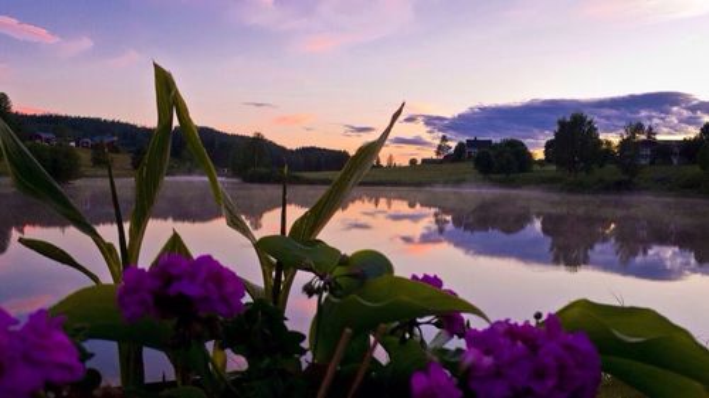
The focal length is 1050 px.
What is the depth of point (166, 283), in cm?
103.0
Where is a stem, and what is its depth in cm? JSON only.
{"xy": [282, 232], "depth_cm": 111.0}
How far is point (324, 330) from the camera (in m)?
1.067
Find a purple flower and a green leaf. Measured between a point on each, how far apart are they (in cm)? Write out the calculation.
Purple flower: pixel (180, 289), depth ≈ 102.6 cm
Green leaf: pixel (152, 165), depth ≈ 110.8 cm
Gap across the image ≈ 13.2 cm
Depth gap = 110.8 − 102.6 = 8.2 cm
Distance = √(gap across the image² + depth gap²) = √(13.2² + 8.2²) = 15.5 cm
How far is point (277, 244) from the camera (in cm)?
107.0
